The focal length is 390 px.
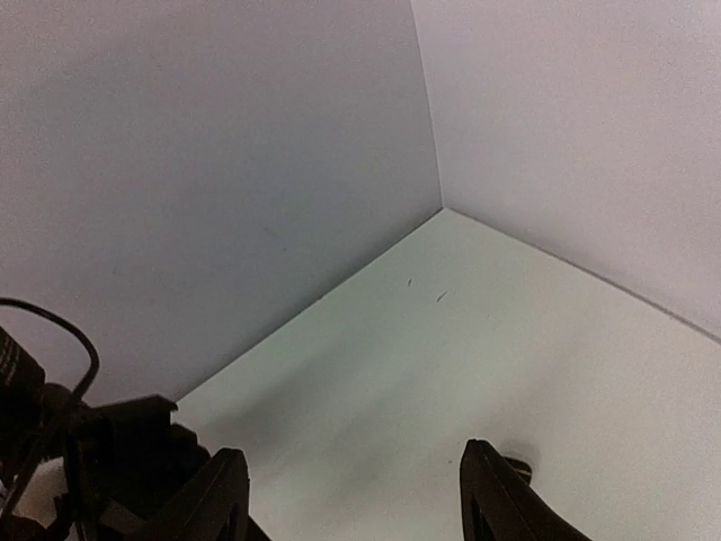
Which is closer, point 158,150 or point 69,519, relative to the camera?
point 69,519

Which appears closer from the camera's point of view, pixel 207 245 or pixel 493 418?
pixel 493 418

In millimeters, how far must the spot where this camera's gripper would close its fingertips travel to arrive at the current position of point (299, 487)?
389

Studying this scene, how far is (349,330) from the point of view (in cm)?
58.9

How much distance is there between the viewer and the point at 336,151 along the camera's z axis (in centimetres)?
56.6

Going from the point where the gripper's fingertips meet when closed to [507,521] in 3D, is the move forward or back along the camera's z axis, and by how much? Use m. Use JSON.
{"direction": "back", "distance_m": 0.029}

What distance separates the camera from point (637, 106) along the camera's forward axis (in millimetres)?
353

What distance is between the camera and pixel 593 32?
0.341 metres

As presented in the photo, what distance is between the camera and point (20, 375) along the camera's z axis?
153mm

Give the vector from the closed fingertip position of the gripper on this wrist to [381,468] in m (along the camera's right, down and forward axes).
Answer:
(0.035, 0.179, 0.322)

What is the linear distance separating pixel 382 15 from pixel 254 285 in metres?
0.464

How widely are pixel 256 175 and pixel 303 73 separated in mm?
154

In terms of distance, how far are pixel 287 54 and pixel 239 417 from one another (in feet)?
1.649

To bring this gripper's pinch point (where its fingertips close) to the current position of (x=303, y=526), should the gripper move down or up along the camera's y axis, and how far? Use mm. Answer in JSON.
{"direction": "down", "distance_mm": 241}

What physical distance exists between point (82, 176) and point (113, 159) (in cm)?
4.1

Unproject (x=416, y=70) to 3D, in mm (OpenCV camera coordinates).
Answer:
(108, -342, 593)

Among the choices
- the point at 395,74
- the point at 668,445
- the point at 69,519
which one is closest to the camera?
the point at 69,519

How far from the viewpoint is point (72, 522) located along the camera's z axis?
0.119m

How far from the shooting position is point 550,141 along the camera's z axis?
492 millimetres

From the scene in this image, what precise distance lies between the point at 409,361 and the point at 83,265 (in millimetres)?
446

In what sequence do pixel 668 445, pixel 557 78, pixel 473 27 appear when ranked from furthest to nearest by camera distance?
pixel 473 27
pixel 557 78
pixel 668 445

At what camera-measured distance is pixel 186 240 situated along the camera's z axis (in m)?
0.474

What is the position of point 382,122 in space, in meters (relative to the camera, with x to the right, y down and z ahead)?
(0.049, -0.243, 0.598)

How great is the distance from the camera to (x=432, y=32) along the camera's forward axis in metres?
0.533

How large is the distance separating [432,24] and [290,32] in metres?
0.240

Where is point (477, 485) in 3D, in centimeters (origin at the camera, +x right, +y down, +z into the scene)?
(3.2, 5.5, 8.6)

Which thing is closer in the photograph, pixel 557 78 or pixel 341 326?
pixel 557 78
